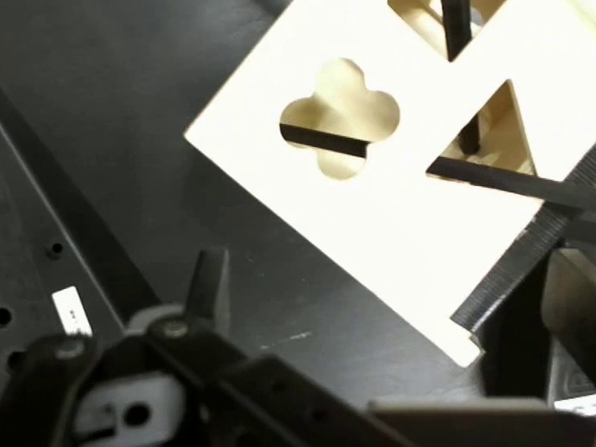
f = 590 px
### Depth reading at the point at (173, 38) (millimeters)?
323 millimeters

### Of the point at (240, 226) and the point at (547, 207), which is a longer way from the camera?
the point at (240, 226)

### Distance from camera: which is greater, the point at (402, 160) or the point at (499, 318)?
the point at (499, 318)

